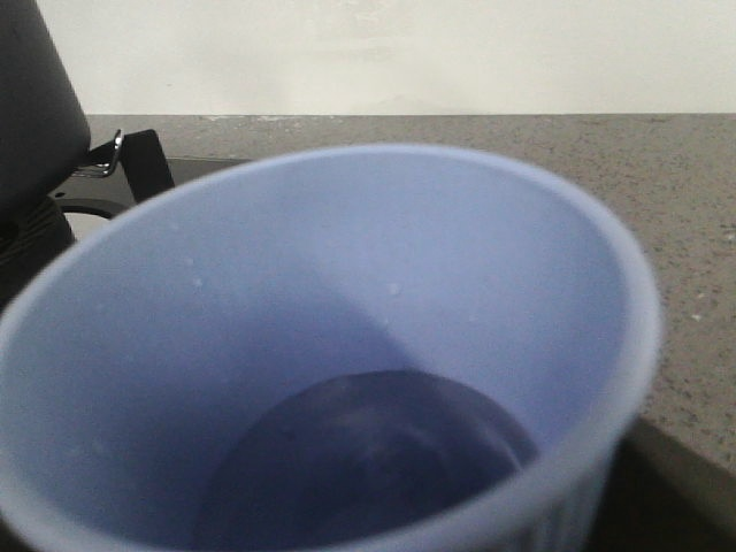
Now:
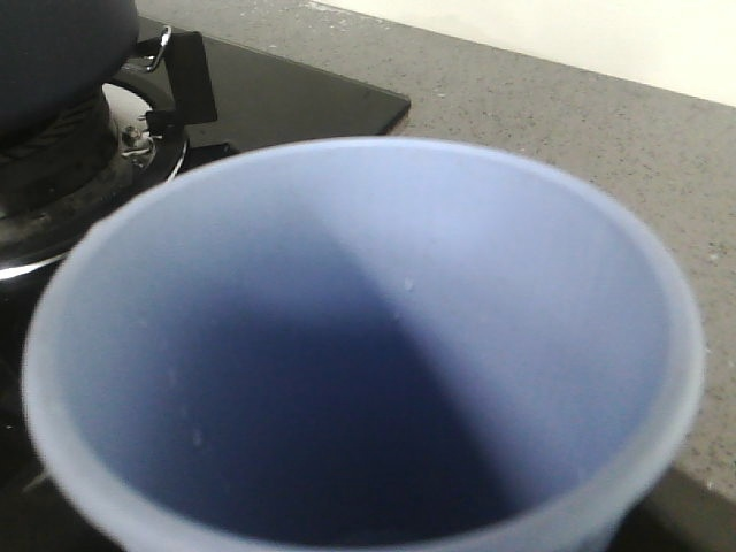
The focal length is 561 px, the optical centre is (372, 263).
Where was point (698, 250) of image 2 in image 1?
[712, 234]
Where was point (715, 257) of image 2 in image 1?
[732, 236]
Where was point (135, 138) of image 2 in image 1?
hidden
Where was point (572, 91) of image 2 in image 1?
[531, 132]
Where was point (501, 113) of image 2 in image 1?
hidden
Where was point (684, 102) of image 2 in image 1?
[643, 120]
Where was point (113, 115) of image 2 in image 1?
[74, 235]
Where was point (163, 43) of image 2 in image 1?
[117, 146]
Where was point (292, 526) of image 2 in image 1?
out of view
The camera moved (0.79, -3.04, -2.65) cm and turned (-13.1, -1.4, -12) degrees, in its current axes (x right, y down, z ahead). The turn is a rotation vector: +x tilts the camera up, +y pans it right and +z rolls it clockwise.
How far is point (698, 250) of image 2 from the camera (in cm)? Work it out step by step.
Same point in image 1: (712, 234)
Lens distortion: small
Without the rotation = (712, 234) rotated by (13.1, 1.4, 12) degrees = (752, 178)
Parallax in y = 178 - 250 = -72 px
Pixels from centre = 178 - 263 = -85 px
Depth = (focal length × move down - pixels from centre × move ahead) / parallax = (561 × (-3.04) - (-85) × (-2.65)) / (-72) = (-1705.44 - 225.25) / (-72) = -1930.69 / (-72) = 26.8 cm
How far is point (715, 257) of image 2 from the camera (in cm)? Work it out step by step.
Same point in image 1: (732, 236)
Lens distortion: small
Without the rotation = (732, 236) rotated by (13.1, 1.4, 12) degrees = (771, 185)
Parallax in y = 185 - 257 = -72 px
Pixels from centre = 185 - 263 = -78 px
Depth = (focal length × move down - pixels from centre × move ahead) / parallax = (561 × (-3.04) - (-78) × (-2.65)) / (-72) = (-1705.44 - 206.7) / (-72) = -1912.14 / (-72) = 26.6 cm
